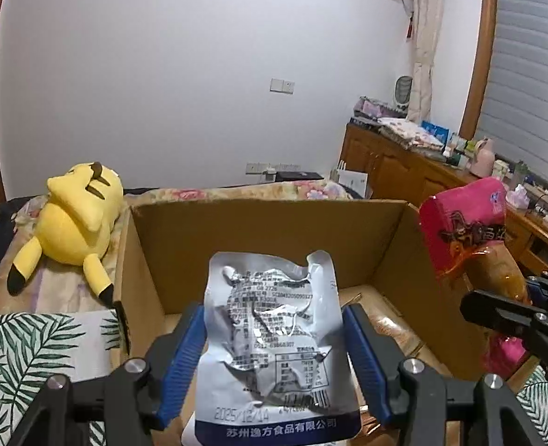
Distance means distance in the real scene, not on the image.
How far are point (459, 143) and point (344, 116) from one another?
0.904 meters

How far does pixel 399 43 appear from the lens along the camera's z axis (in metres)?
1.865

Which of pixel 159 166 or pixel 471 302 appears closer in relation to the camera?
pixel 471 302

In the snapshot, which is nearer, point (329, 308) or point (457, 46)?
point (329, 308)

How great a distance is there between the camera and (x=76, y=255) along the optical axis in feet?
1.963

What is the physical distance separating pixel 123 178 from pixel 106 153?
20.9 cm

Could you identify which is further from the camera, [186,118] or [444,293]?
[186,118]

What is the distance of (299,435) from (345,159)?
2.241 m

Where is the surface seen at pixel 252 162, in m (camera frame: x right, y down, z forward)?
(-0.152, -0.432, 2.020)

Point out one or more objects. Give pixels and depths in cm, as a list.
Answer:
- open brown cardboard box [261, 229]: 26.6 cm

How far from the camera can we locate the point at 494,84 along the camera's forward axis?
1.308 meters

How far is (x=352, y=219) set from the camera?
300 mm

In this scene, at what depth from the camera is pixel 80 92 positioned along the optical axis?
4.273 feet

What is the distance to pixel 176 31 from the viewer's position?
1359mm

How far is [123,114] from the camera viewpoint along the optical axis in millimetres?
1498

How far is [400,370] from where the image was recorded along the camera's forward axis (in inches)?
2.78

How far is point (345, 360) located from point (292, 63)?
6.501 ft

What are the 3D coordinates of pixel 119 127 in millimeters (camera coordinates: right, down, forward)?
(-955, -600, 1524)
